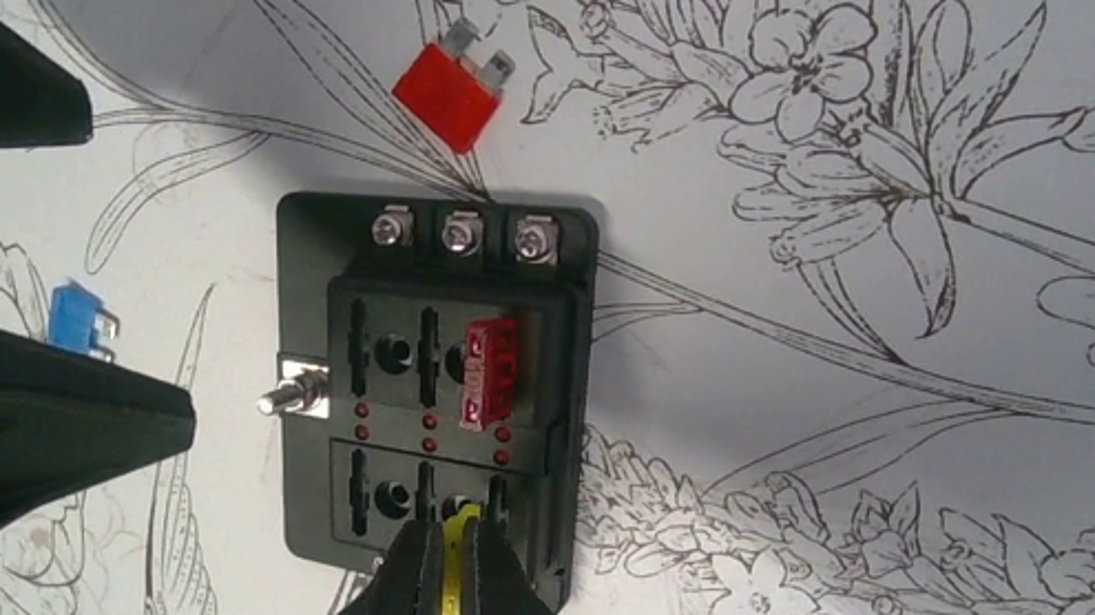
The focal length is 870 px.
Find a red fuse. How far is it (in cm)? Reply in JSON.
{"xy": [456, 96], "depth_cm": 16.6}
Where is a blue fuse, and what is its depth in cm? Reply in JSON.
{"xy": [82, 328], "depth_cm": 22.5}
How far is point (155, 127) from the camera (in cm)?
19.9
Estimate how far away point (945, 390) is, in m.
0.147
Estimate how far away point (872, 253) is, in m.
0.146
